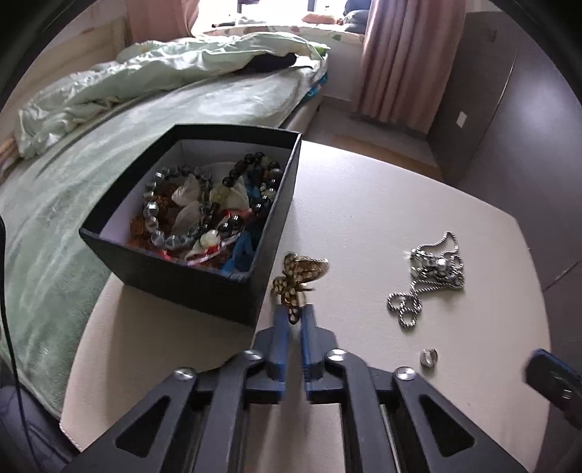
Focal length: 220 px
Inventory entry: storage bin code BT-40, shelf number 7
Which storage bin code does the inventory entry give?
BT-40
For this image, is the camera closer to the spot at 300,275 or not, when compared with the surface at 267,76? Answer yes or no.
yes
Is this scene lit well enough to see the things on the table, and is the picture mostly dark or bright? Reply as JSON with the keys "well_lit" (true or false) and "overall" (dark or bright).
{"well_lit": true, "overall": "bright"}
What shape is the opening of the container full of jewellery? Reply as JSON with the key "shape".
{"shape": "rectangular"}
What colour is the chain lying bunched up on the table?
The chain is silver.
